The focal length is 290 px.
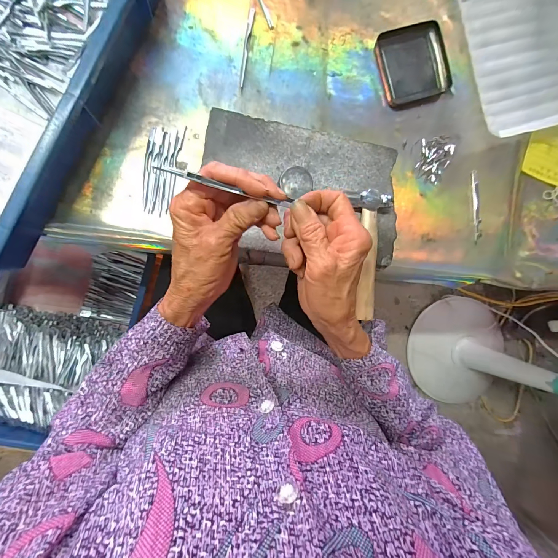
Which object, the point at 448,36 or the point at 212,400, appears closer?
the point at 212,400

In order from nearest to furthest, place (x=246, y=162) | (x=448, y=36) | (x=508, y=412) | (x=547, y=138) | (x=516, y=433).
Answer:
1. (x=246, y=162)
2. (x=448, y=36)
3. (x=547, y=138)
4. (x=516, y=433)
5. (x=508, y=412)

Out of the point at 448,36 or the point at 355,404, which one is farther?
the point at 448,36

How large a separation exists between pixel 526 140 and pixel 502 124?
8.7 cm

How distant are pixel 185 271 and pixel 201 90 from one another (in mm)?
293

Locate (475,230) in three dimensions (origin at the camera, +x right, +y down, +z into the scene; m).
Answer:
(0.300, -0.074, 0.439)

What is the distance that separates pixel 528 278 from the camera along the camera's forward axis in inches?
19.01

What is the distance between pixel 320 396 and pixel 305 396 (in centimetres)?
1.5

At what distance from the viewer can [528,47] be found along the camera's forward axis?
44.7 centimetres

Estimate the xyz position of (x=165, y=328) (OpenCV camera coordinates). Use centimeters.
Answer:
(-9.5, 4.1, 23.9)

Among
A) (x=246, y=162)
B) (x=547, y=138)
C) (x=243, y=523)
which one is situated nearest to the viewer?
(x=243, y=523)

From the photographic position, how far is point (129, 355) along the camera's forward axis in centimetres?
24.5

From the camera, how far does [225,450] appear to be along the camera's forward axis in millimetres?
199

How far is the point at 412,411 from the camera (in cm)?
28.7

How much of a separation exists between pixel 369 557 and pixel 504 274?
46.4cm

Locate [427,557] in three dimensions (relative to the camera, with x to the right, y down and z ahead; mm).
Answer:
(81, 152, 157)

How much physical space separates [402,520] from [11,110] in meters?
0.551

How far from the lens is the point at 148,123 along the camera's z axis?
0.369 m

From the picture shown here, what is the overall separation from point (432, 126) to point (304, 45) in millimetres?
223

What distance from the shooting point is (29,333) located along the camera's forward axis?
0.546 metres

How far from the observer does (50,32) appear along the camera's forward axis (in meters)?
0.336

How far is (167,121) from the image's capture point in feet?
1.224
